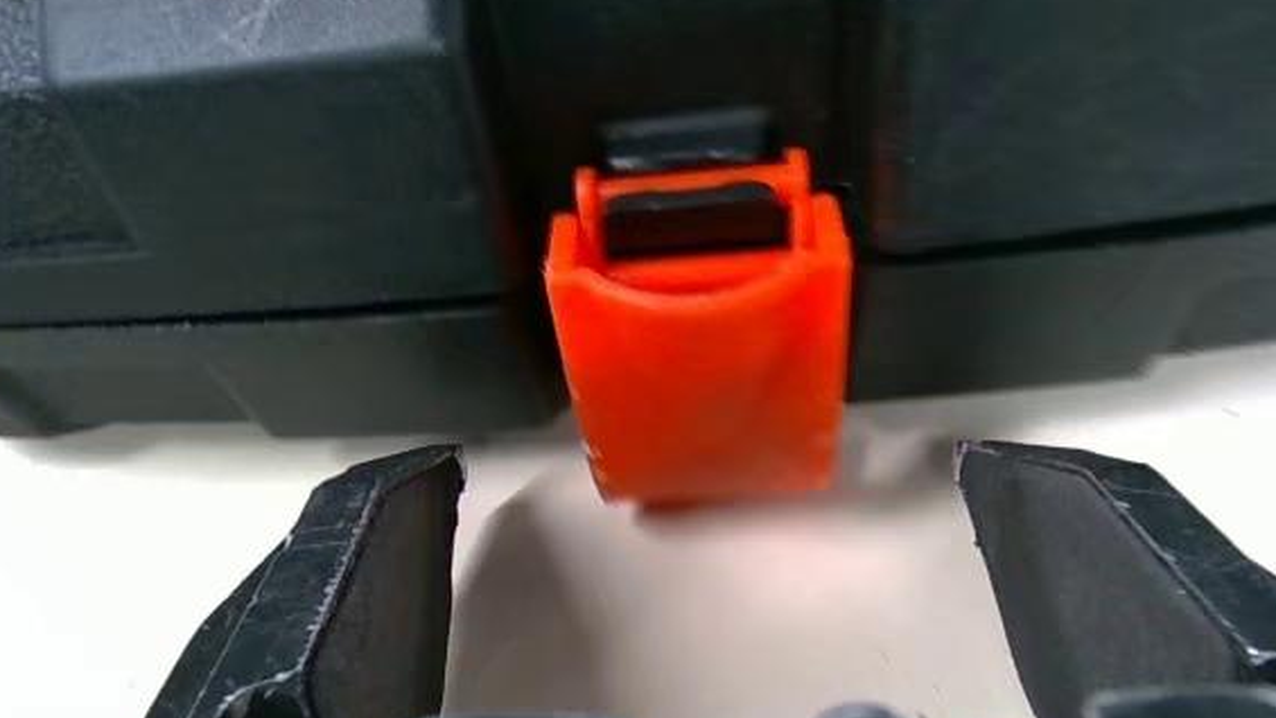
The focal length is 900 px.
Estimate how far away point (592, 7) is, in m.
0.08
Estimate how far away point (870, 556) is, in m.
0.11
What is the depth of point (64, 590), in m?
0.11
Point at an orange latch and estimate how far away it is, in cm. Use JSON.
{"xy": [703, 342], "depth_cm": 8.5}
